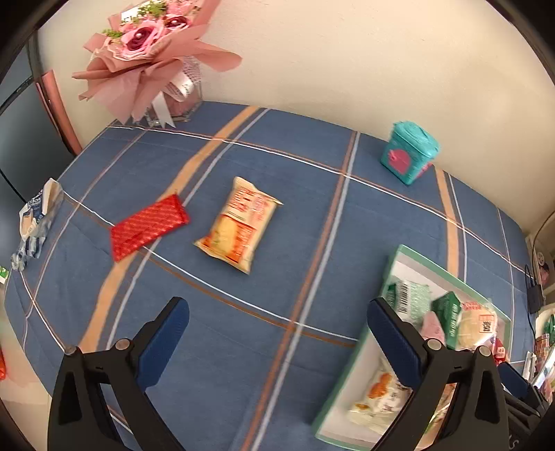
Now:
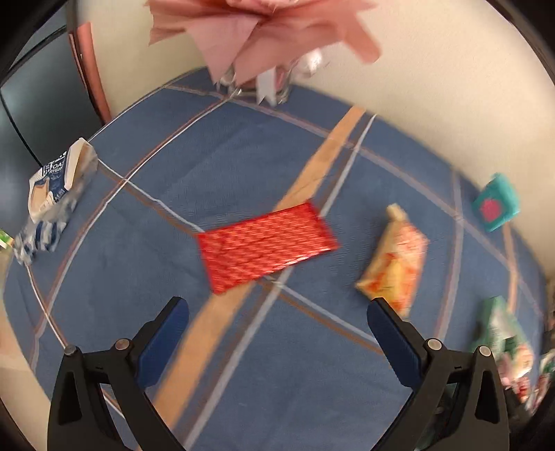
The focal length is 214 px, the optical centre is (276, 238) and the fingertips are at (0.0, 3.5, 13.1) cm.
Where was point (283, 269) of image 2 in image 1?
[153, 240]
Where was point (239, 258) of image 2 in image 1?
[128, 237]
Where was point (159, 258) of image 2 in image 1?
[92, 247]
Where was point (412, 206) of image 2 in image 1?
[279, 175]
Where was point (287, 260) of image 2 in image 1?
[154, 234]
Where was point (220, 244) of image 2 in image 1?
[121, 231]
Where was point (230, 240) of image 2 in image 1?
[125, 227]
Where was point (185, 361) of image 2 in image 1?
[99, 308]
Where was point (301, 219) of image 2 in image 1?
[168, 205]
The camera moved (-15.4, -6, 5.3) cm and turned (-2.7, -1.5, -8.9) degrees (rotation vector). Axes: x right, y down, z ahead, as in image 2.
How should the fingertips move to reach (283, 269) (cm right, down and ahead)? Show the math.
In image 1: (153, 240)
Lens distortion: too large to triangulate
Estimated depth ≈ 19.2 cm
Right of the camera = (x - centre x) * depth / focal length = (283 - 276) * 19.2 / 214 = 0.6 cm
Down from the camera = (y - centre y) * depth / focal length = (269 - 238) * 19.2 / 214 = 2.8 cm
From the fingertips = (right, down, depth) - fingertips = (0.6, 2.8, 19.2) - (0.0, 3.5, 13.1) = (0.6, -0.7, 6.1) cm
Between the fingers? no
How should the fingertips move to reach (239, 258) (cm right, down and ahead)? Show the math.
In image 1: (128, 237)
Lens distortion: too large to triangulate
Estimated depth ≈ 18.5 cm
Right of the camera = (x - centre x) * depth / focal length = (239 - 276) * 18.5 / 214 = -3.2 cm
Down from the camera = (y - centre y) * depth / focal length = (258 - 238) * 18.5 / 214 = 1.7 cm
From the fingertips = (right, down, depth) - fingertips = (-3.2, 1.7, 18.5) - (0.0, 3.5, 13.1) = (-3.2, -1.8, 5.4) cm
Between the fingers? no
